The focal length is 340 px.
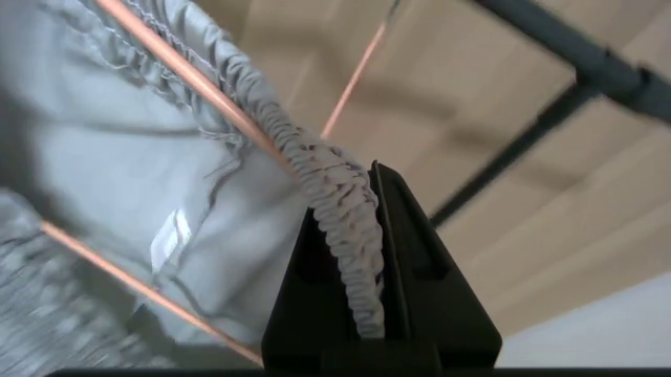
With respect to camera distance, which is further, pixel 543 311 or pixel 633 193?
pixel 543 311

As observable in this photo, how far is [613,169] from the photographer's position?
2.140 ft

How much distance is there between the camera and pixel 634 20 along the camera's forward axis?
19.35 inches

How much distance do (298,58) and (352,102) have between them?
119 mm

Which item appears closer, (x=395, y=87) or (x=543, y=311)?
(x=395, y=87)

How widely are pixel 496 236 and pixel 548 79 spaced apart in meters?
0.41

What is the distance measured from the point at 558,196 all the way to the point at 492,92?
0.31 metres

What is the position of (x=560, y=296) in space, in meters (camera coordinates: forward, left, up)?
(0.954, -0.641, -0.297)

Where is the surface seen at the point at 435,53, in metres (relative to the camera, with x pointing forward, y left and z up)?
(0.528, -0.158, 0.217)

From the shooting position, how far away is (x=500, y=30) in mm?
502

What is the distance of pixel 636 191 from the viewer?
2.183 ft

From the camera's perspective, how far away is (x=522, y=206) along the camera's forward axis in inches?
30.40

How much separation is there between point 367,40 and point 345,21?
0.144ft

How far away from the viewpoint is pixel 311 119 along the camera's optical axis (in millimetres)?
613

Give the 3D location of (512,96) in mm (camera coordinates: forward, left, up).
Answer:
(600, -317, 170)

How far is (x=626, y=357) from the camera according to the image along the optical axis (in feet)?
2.74

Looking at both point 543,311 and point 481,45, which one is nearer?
point 481,45

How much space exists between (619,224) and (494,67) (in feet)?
1.58

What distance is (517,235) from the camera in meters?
0.83

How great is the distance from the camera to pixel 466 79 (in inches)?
22.28

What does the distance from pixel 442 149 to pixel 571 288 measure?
1.953 ft
